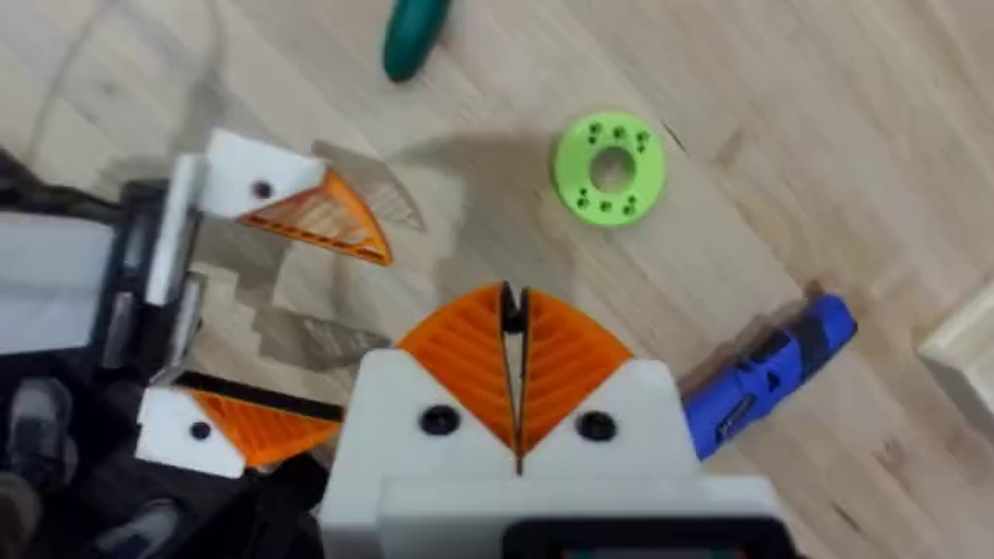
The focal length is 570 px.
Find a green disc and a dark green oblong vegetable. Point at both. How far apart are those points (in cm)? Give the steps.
Green disc: pixel (606, 131), depth ≈ 43.7 cm
Dark green oblong vegetable: pixel (415, 25), depth ≈ 40.1 cm
Offset in the image plane ≈ 15.6 cm
Depth offset = 43.7 − 40.1 = 3.6 cm
Distance = √(offset in the image plane² + depth offset²) = √(15.6² + 3.6²) = 16.0 cm
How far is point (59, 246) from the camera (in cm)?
23.4
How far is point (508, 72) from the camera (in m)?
0.441
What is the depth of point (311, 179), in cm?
27.0
